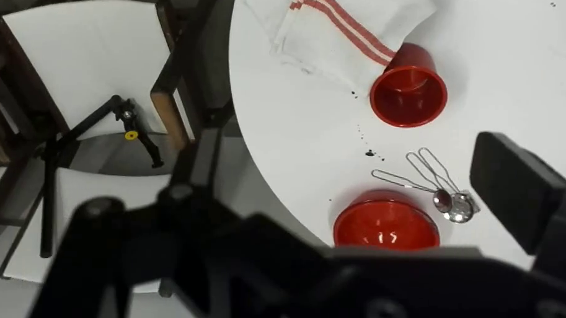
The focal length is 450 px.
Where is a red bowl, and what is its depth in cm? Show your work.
Position in the image: (387, 222)
Endpoints: (338, 216), (434, 223)
Size in pixels = √((434 - 338)² + (223 - 216)²) = 96 px
True size ≈ 15.1 cm
Distance = focal length · true size / size in pixels = 450 · 15.1 / 96 = 70.8 cm
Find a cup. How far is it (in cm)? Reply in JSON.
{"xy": [409, 101], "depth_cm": 63.3}
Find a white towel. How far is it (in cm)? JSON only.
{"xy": [340, 1], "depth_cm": 56.5}
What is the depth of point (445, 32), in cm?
59.9
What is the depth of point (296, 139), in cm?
75.0
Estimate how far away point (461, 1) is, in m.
0.574
